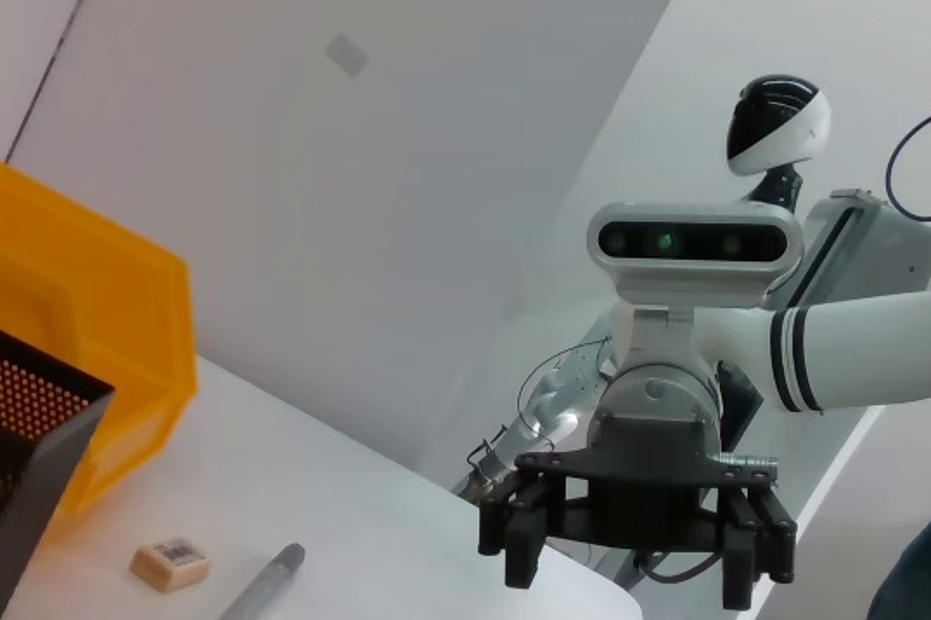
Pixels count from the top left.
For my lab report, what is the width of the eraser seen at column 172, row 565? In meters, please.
Probably around 0.03 m.
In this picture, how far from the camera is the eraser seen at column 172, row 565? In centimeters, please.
The eraser seen at column 172, row 565 sits about 48 cm away.
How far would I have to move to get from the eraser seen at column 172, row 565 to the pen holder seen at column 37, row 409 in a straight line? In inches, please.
~5 in
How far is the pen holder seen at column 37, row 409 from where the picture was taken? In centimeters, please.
Around 37 cm.
